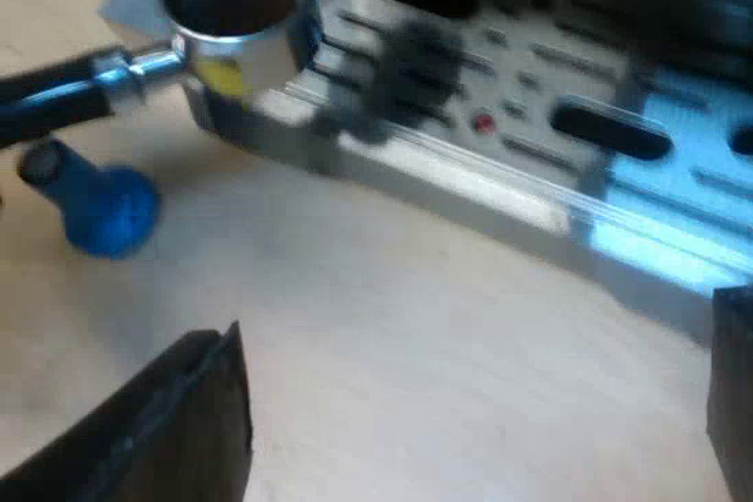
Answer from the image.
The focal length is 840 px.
From one end to the other, the blue tamper located at column 107, row 205 is roughly 0.07 meters.
The picture puts the blue tamper located at column 107, row 205 at a depth of 0.43 meters.
